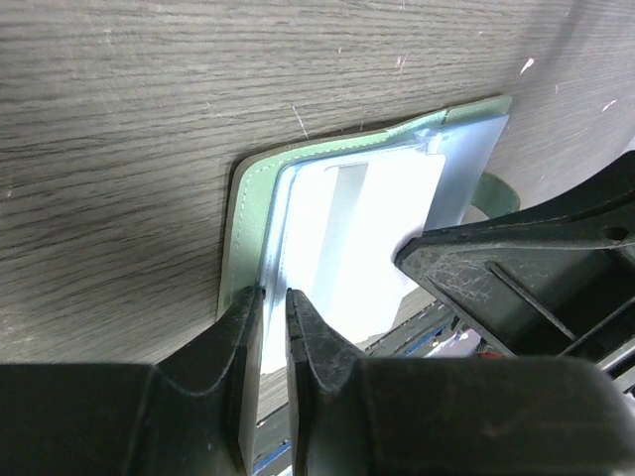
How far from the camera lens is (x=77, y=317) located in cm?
10.0

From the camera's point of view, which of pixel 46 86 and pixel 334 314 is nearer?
pixel 46 86

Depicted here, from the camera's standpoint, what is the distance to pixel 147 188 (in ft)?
0.309

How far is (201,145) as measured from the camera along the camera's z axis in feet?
0.323

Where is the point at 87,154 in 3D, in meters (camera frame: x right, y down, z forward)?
(-0.045, -0.016, 0.079)

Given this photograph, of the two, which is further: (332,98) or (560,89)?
(560,89)

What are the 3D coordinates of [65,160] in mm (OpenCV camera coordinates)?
(-48, -15, 77)

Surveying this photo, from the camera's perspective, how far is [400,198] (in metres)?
0.163

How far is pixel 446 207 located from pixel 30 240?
0.181 m

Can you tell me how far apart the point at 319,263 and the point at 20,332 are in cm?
9.4

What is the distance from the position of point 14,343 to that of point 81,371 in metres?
0.080

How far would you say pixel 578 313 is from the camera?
0.184m

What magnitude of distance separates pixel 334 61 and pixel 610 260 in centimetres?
14.0

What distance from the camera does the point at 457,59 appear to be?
0.160 metres

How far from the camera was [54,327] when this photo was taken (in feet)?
0.318

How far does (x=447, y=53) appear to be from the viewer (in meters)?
0.152

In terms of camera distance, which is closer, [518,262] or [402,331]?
[518,262]

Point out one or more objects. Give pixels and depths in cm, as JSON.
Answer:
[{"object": "white card", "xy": [363, 238], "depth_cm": 16.3}]
